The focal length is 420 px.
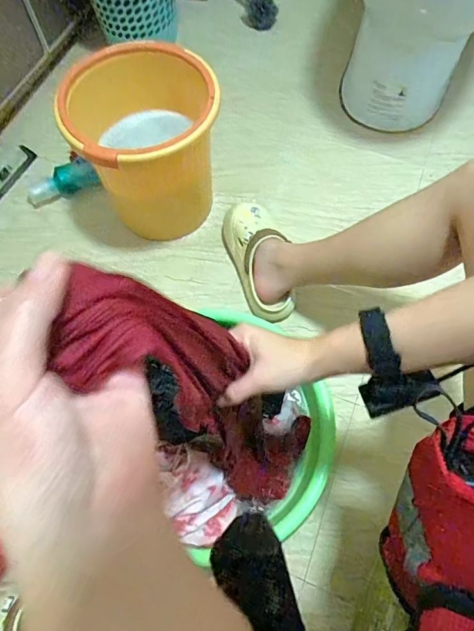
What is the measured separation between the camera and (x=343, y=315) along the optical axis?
850 millimetres

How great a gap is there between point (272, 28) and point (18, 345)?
129.4cm

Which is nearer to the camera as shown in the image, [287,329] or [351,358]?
[351,358]

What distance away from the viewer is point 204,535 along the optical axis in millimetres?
564

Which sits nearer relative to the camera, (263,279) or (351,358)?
(351,358)

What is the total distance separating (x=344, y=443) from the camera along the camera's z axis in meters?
0.719

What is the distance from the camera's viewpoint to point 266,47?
1.198 m

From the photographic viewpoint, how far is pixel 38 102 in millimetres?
944

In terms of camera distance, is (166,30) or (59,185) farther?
(166,30)

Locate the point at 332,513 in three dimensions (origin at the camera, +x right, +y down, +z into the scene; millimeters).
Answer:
(155, 321, 685)

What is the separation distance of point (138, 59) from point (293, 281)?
474 mm

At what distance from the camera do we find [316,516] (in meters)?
0.682

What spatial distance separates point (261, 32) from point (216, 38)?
127 mm

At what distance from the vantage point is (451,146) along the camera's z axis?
0.988 m

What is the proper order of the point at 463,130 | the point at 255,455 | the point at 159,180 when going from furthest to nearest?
the point at 463,130 > the point at 159,180 > the point at 255,455

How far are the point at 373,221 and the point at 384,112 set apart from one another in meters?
0.520

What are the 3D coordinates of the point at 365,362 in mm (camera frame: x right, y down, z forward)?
(116, 42, 381)

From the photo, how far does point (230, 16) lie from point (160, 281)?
32.03 inches

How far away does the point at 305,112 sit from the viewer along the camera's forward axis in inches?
39.40

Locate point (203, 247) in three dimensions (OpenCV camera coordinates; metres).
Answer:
(-0.070, -0.141, 0.882)

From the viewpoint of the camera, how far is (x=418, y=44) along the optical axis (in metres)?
0.812

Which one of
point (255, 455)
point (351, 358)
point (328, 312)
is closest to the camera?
point (351, 358)

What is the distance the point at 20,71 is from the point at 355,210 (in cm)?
87.2
